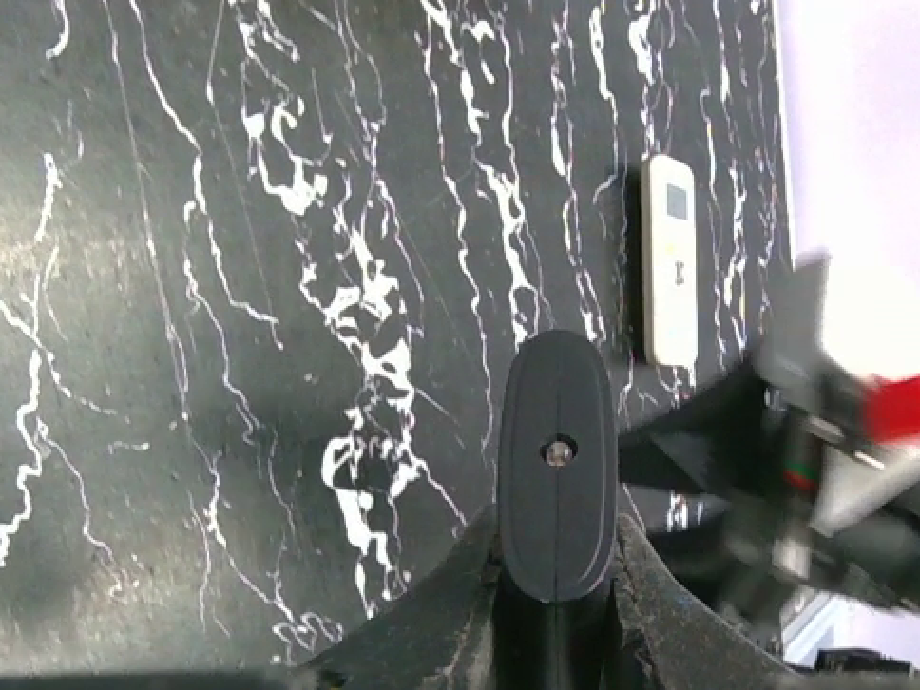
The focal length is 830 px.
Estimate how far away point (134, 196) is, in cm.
27.4
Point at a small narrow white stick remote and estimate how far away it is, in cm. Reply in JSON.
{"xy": [666, 175], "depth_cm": 52.3}
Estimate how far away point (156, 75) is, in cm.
28.0
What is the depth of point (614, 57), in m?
0.511
